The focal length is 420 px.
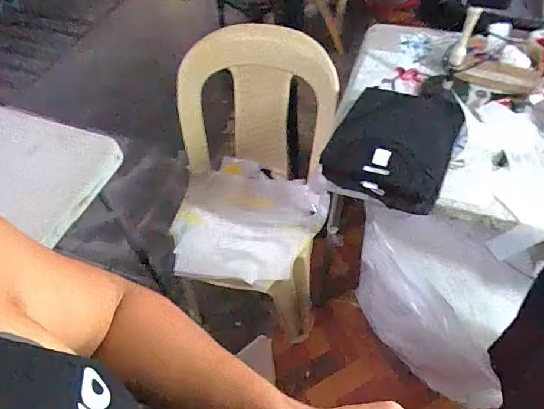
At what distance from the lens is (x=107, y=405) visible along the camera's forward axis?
243 mm

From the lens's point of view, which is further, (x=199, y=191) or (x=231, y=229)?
(x=199, y=191)

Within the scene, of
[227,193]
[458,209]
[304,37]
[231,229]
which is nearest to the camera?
[458,209]

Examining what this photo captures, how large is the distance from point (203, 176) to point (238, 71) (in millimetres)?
343

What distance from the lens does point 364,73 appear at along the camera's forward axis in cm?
107.8

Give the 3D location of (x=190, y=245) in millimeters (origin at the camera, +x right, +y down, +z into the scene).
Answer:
(-225, 113, 1165)

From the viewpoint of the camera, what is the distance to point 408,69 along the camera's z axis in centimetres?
107.0

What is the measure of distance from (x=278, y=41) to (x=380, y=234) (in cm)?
56.6

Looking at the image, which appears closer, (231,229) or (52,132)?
(52,132)

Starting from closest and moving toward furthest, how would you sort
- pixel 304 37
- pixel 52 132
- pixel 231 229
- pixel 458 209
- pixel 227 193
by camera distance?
pixel 458 209, pixel 52 132, pixel 304 37, pixel 231 229, pixel 227 193

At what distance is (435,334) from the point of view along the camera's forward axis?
97.9 cm

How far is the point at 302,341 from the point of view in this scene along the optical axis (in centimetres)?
143.5

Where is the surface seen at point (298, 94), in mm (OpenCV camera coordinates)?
(80, -327, 1252)

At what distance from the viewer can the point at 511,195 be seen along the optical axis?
804mm

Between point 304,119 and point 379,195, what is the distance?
23.63 inches

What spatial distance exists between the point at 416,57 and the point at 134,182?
1.335 meters

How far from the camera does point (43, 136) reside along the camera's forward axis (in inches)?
36.77

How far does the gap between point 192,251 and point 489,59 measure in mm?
877

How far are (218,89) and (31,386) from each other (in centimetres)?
119.7

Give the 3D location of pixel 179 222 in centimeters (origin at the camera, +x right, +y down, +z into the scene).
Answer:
(-26.6, 5.2, 120.2)

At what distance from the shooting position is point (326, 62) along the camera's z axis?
44.56 inches

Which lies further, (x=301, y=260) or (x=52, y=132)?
(x=301, y=260)

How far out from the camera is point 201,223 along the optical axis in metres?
1.202
